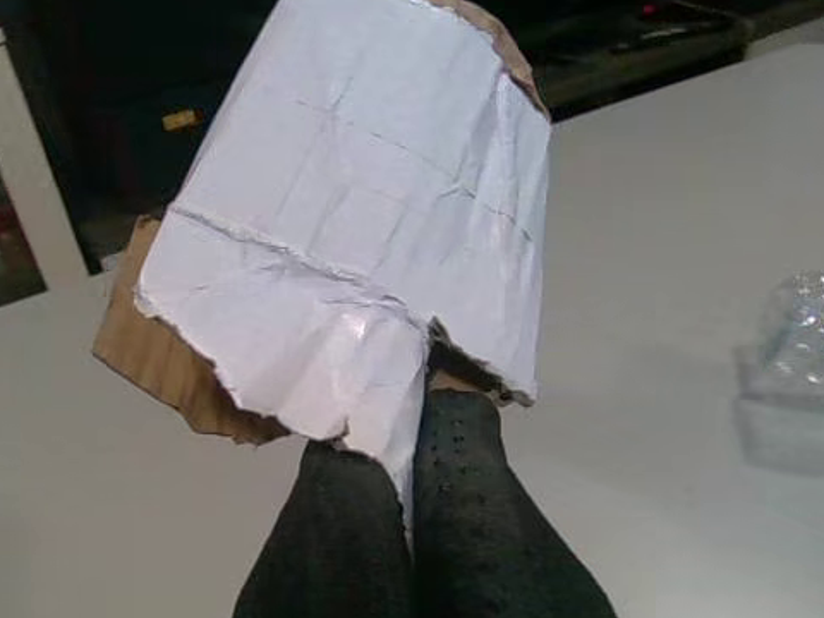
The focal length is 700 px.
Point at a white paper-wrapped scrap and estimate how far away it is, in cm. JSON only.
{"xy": [363, 199], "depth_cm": 11.0}
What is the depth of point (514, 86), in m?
0.131
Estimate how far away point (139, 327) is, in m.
0.099
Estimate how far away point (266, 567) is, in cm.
7.0
